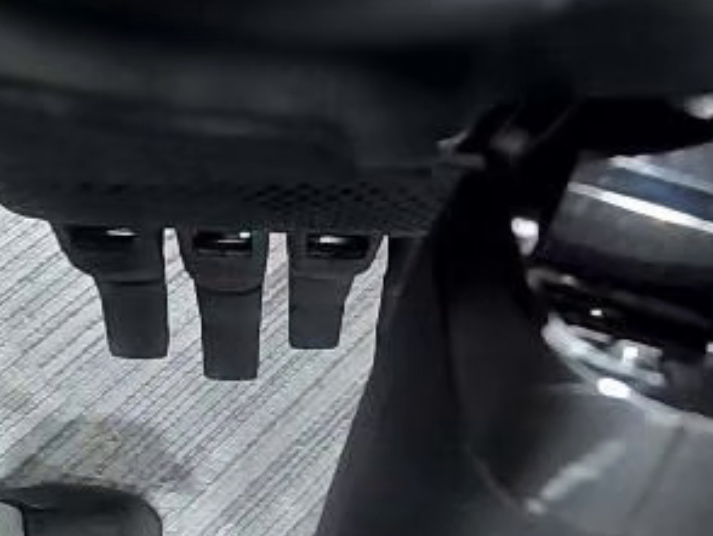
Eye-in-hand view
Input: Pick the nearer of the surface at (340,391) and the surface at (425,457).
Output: The surface at (425,457).
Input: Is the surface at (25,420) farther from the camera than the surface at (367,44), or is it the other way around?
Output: The surface at (25,420).
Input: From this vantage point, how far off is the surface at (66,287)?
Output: 59.5cm.
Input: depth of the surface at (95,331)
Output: 60.0cm.
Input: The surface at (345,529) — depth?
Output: 7.3cm.
